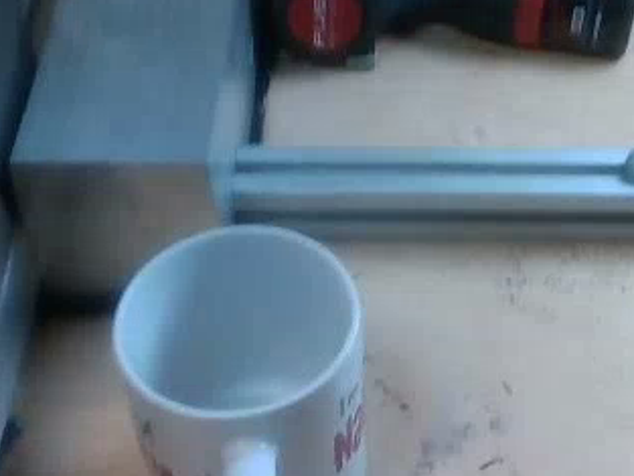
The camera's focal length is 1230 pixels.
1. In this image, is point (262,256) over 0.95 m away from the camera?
No
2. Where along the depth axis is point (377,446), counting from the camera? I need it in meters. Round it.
0.49 m
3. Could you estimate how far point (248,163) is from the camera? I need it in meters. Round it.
0.56 m
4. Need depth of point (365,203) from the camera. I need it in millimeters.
551 mm
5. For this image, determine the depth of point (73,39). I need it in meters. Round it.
0.55 m
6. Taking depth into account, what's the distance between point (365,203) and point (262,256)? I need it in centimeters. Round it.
11 cm
